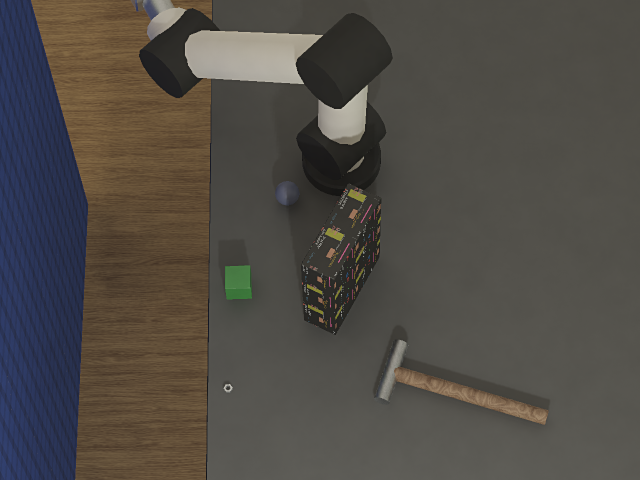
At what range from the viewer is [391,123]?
324.9 cm

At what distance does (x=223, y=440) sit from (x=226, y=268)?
0.30 metres

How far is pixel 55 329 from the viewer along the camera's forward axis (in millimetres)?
3606

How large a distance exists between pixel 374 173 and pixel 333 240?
305 millimetres

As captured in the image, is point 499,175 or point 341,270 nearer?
point 341,270

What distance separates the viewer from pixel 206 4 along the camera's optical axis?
4375 mm

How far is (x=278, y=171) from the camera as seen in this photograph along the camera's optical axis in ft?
10.53

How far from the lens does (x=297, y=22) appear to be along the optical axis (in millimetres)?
3351

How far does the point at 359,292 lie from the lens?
10.158 ft

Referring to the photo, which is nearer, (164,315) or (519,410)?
(519,410)

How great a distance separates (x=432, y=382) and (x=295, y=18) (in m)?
0.78

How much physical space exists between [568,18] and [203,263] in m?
1.12

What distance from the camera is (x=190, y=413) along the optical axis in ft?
12.78

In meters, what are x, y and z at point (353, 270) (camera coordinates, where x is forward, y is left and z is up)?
(2.972, -0.055, -0.051)

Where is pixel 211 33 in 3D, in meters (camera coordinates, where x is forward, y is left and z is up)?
(3.046, 0.184, 0.351)

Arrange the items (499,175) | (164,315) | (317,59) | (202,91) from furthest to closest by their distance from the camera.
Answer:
(202,91) > (164,315) > (499,175) > (317,59)

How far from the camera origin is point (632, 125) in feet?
10.63
